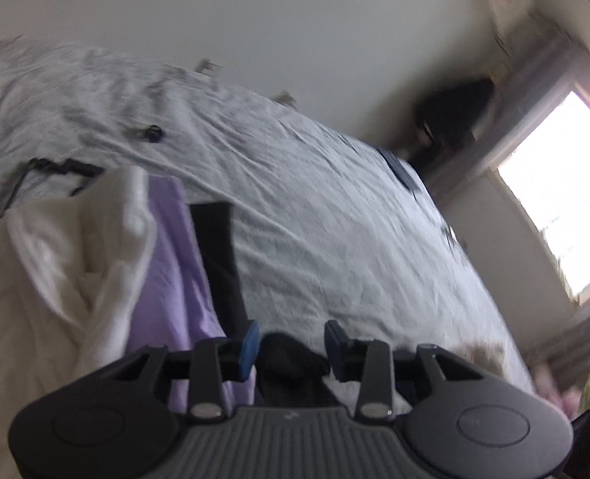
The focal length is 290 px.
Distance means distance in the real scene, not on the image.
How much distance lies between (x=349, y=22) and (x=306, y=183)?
122.0 cm

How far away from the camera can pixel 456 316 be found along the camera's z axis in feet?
2.150

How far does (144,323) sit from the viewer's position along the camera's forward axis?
13.9 cm

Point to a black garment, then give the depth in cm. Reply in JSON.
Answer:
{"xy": [217, 249], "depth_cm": 20.9}

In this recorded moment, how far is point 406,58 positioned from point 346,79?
46.8 cm

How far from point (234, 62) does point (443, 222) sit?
1269 mm

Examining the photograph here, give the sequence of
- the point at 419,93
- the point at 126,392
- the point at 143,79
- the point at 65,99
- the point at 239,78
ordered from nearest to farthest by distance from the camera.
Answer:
1. the point at 126,392
2. the point at 65,99
3. the point at 143,79
4. the point at 239,78
5. the point at 419,93

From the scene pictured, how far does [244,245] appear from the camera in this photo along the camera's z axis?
0.335 m

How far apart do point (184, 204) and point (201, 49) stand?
122.6cm

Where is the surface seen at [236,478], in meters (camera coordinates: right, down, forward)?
(-0.011, 0.043, 0.038)

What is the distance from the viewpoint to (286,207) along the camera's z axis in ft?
1.456

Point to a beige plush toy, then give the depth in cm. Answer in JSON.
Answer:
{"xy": [484, 353], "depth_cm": 43.8}

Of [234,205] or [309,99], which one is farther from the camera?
[309,99]

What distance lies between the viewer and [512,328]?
1763 millimetres

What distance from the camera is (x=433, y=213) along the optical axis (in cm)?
123.4

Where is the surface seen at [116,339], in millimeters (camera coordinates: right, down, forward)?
(-81, 44, 107)

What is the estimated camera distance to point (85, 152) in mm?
256

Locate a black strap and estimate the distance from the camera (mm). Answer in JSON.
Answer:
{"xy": [58, 168], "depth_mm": 217}

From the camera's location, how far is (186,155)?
1.208 feet

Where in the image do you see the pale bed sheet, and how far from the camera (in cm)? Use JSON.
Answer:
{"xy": [333, 218], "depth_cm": 52.8}

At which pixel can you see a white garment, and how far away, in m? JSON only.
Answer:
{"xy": [62, 276], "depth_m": 0.112}

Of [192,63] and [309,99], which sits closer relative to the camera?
[192,63]

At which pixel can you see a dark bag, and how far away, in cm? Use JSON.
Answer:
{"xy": [457, 110], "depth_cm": 177.8}
